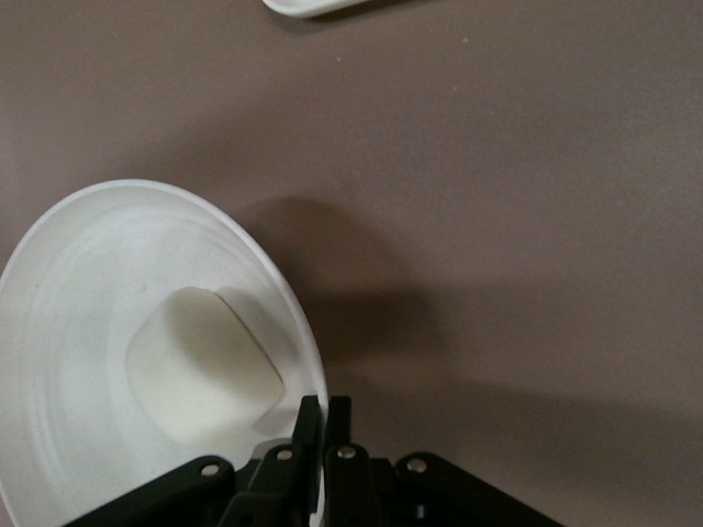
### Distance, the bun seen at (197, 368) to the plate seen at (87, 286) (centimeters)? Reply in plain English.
The straight-line distance between the bun seen at (197, 368) and the plate seen at (87, 286) is 7.2 centimeters.

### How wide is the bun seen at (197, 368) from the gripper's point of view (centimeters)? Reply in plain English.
The bun seen at (197, 368) is approximately 6.2 centimeters in width.

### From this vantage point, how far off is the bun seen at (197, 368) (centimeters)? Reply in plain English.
Measured from the camera, the bun seen at (197, 368) is 19.2 centimeters away.

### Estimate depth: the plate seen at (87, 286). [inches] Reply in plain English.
The range from the camera to the plate seen at (87, 286) is 8.1 inches.

